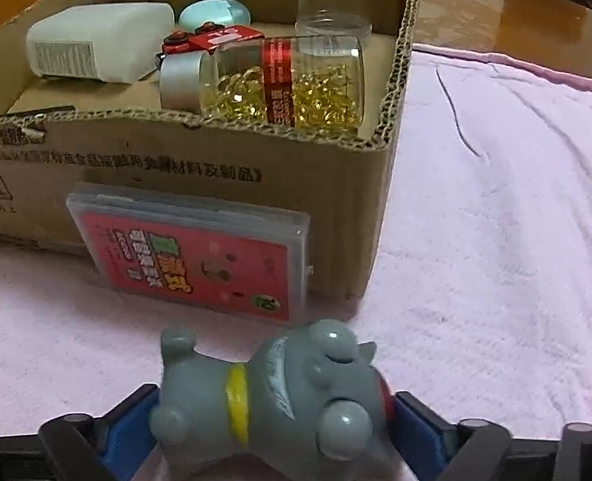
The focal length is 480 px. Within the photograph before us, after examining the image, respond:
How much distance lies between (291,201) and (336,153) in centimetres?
2.4

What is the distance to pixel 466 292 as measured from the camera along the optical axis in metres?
0.19

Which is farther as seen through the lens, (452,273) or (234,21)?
(234,21)

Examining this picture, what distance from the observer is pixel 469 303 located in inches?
7.41

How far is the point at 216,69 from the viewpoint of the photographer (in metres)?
0.21

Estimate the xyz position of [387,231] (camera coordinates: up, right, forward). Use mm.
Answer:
(4, 41, 215)

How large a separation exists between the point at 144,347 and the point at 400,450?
0.351 ft

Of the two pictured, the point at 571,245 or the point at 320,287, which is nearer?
the point at 320,287

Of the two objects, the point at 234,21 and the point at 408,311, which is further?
the point at 234,21

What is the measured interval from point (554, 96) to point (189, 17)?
0.861ft

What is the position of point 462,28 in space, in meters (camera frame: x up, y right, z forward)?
(0.188, 0.146, 0.378)

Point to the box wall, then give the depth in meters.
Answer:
(138, 145), 0.146 meters

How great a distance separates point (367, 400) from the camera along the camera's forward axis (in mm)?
117

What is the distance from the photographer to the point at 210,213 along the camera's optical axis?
0.15 meters

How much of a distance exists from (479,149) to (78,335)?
0.22m

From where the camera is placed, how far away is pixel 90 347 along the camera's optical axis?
17.5cm

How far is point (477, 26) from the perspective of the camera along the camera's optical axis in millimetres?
386

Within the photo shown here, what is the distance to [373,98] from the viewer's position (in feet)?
0.85
